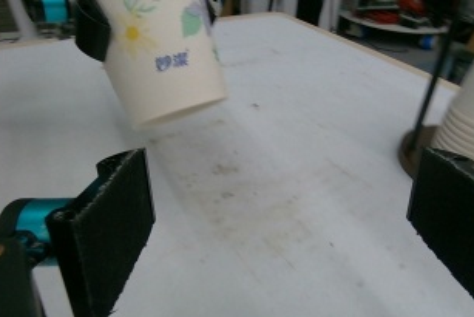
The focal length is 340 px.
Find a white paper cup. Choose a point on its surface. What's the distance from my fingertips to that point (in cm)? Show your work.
Where the fingertips would meet: at (280, 211), depth ≈ 11.2 cm
White paper cup: at (162, 67), depth ≈ 14.8 cm
Ahead = object depth - fingertip depth = 14.8 - 11.2 = 3.6 cm
Right of the fingertips ≈ -4.9 cm
Down from the fingertips ≈ -6.1 cm
Total distance = √(ahead² + right² + down²) = √(3.6² + (-4.9)² + (-6.1)²) = 8.6 cm
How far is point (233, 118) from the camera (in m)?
0.338
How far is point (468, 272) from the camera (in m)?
0.082
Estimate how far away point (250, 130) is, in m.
0.322
